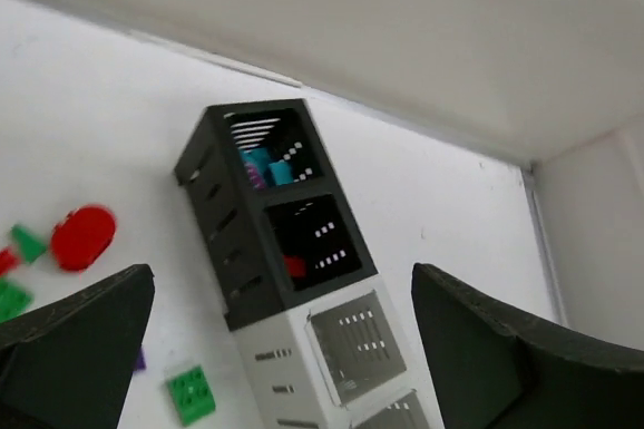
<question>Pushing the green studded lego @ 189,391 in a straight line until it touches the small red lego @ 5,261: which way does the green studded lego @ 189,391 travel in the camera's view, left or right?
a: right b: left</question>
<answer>b</answer>
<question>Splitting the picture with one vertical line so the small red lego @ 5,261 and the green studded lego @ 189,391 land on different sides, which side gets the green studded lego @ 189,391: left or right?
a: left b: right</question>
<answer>b</answer>
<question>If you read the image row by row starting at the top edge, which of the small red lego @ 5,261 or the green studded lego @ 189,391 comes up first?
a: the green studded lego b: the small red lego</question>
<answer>b</answer>
